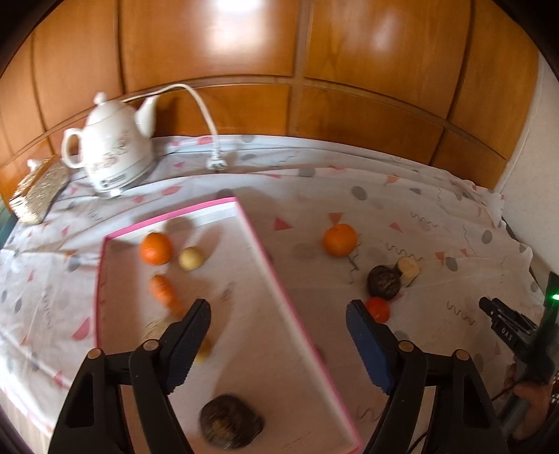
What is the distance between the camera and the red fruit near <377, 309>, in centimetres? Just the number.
19.2
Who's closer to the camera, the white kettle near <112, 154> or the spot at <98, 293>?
spot at <98, 293>
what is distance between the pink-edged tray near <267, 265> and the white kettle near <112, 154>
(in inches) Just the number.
13.0
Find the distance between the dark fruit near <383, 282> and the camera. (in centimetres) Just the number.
21.4
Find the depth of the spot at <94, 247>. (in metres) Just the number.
0.234
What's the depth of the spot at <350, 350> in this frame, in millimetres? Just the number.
182
